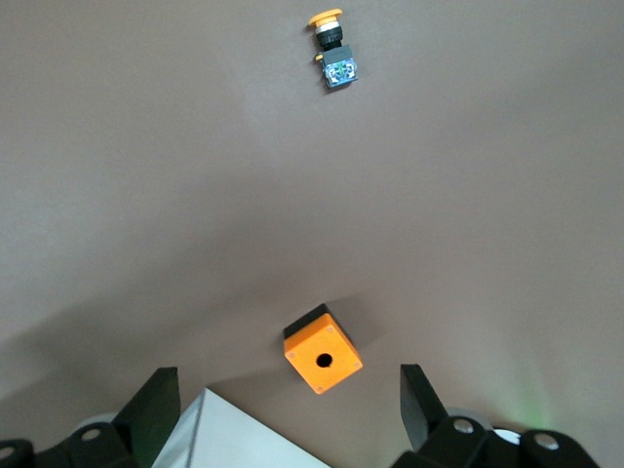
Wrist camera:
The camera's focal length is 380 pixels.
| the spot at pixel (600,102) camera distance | 49.3 centimeters |
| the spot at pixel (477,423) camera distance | 10.5 centimeters |
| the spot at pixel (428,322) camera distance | 55.7 centimeters |
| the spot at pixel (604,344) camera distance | 60.6 centimeters |
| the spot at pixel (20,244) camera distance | 45.9 centimeters |
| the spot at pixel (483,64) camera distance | 46.3 centimeters |
